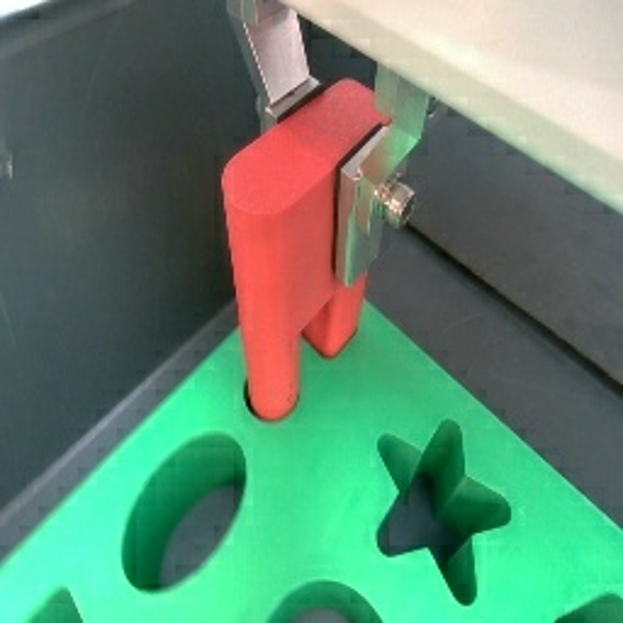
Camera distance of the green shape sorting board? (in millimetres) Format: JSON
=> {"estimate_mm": 159}
